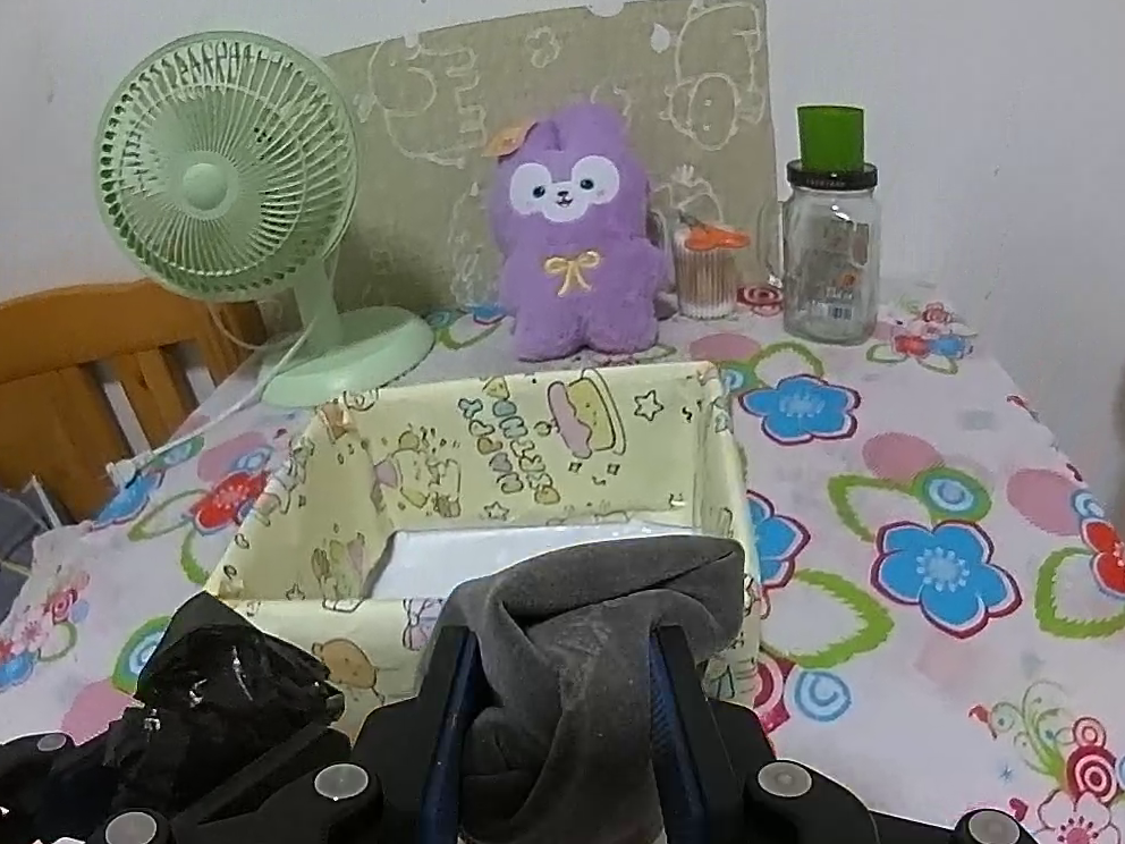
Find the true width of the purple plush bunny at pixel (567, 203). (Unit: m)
about 0.124 m
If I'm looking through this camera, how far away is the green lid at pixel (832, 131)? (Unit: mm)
about 439 mm
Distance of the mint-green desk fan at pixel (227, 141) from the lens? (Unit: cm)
about 40.3 cm
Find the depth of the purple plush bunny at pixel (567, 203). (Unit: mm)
about 530 mm
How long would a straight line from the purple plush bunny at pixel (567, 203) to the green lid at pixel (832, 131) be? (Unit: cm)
about 21.6 cm
